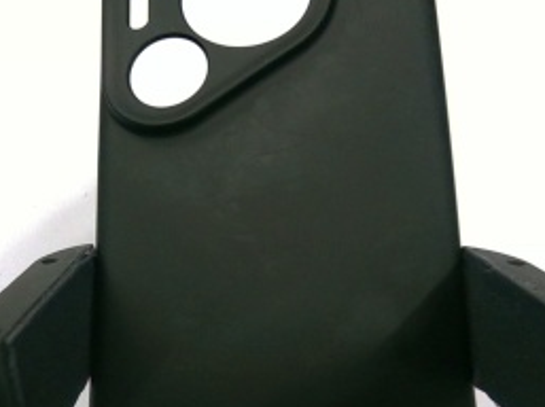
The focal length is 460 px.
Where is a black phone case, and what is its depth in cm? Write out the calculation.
Pixel: (283, 372)
Opposite edges: (98, 239), (459, 239)
Size in pixels = 459 - 98 = 361 px
True size ≈ 7.2 cm
Depth = focal length * true size / size in pixels = 460 * 7.2 / 361 = 9.2 cm
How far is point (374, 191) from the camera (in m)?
0.090
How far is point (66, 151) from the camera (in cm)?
18.8
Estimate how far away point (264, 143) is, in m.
0.094
